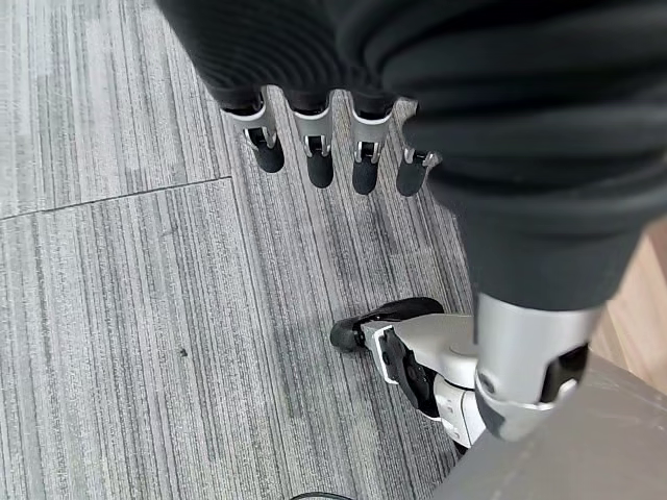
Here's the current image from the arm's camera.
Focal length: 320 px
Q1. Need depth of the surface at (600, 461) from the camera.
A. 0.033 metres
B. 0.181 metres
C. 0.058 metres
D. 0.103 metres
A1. D

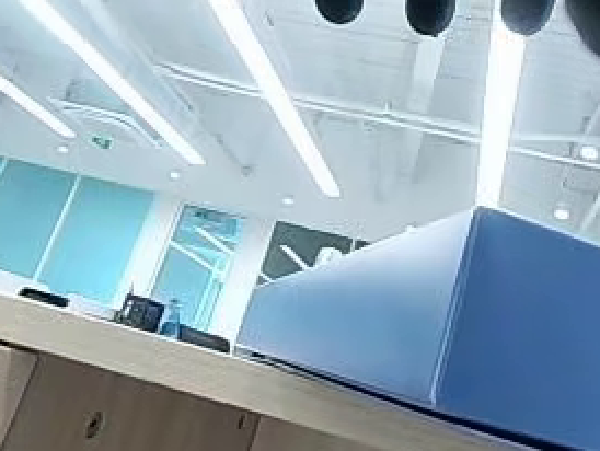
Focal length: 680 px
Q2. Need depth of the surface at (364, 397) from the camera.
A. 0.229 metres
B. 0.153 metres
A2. A

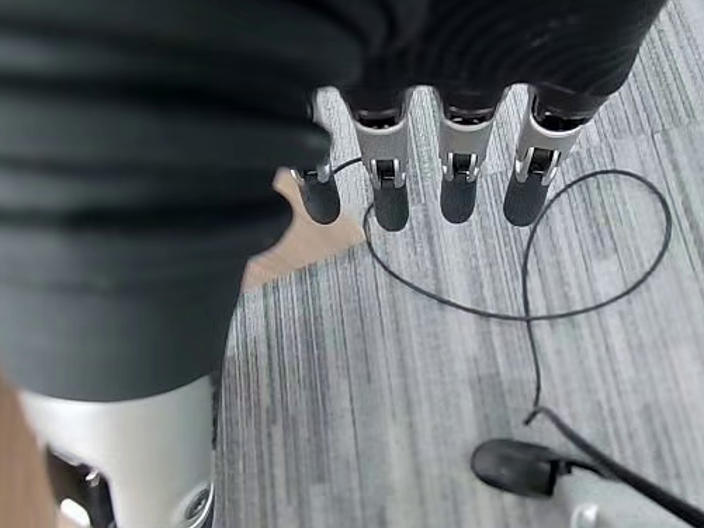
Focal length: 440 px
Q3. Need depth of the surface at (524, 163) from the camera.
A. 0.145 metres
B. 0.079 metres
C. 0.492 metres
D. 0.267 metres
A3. A

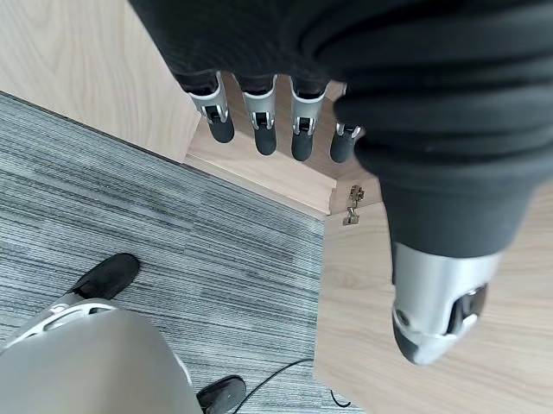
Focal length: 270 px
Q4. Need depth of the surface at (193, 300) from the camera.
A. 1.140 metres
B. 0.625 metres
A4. B

